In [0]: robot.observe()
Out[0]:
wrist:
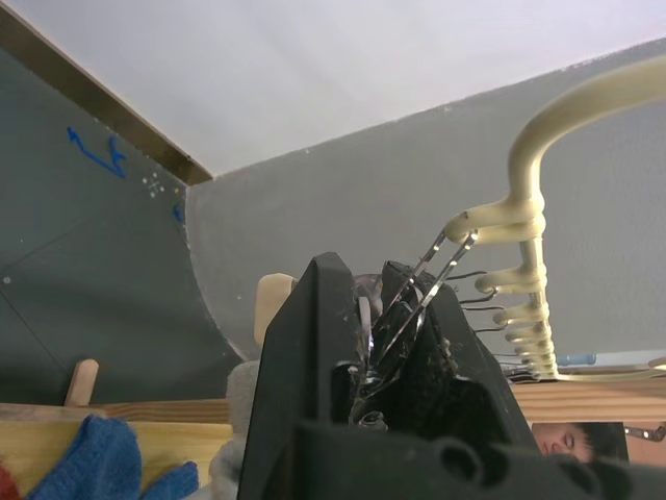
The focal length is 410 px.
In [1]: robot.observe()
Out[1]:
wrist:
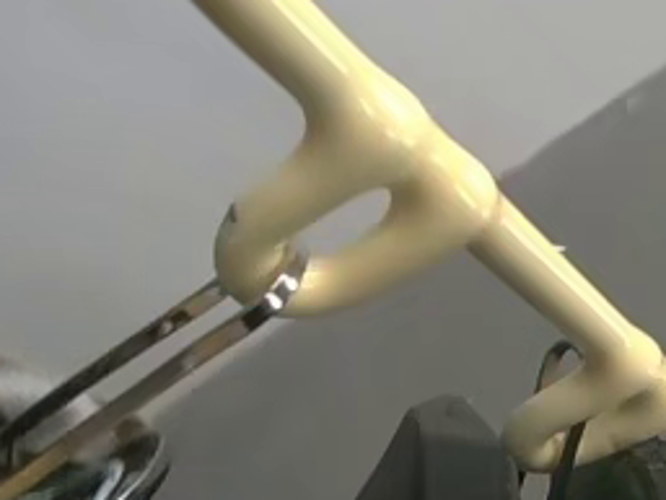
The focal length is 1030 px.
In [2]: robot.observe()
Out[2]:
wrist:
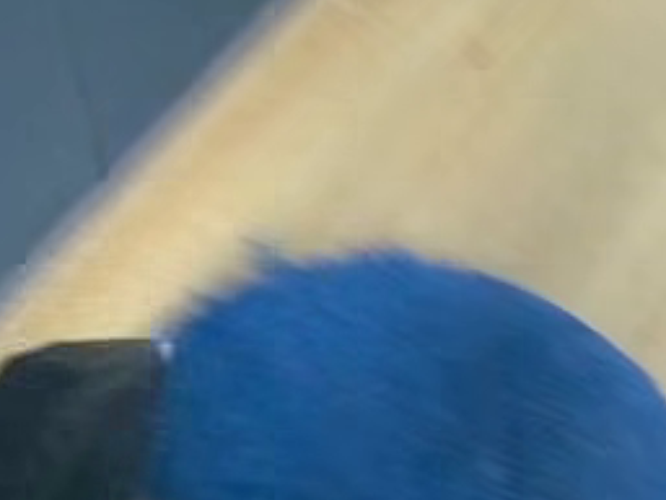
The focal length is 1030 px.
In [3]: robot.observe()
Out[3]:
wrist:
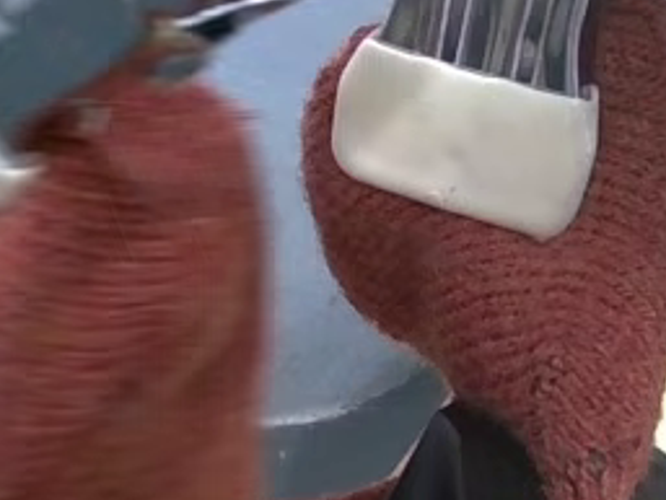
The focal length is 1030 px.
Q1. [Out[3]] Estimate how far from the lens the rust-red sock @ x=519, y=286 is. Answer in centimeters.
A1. 7.6 cm.

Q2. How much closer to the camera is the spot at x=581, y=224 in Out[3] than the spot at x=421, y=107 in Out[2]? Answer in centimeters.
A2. 6.3 cm.

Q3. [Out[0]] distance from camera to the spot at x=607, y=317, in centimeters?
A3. 68.3 cm.

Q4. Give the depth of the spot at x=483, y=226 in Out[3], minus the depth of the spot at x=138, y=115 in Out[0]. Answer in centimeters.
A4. -93.5 cm.

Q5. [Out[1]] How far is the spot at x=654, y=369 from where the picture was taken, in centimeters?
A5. 8.9 cm.

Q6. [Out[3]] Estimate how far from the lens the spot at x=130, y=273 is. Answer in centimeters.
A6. 9.1 cm.

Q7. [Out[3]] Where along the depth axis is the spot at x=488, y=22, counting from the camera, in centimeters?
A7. 8.2 cm.

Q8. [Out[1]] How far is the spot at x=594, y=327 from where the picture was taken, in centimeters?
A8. 8.6 cm.

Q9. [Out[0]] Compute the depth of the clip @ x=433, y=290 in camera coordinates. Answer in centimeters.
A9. 7.5 cm.

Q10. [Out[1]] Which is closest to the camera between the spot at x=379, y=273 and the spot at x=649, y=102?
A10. The spot at x=379, y=273.

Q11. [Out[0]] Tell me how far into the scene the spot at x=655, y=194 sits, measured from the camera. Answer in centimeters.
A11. 65.7 cm.

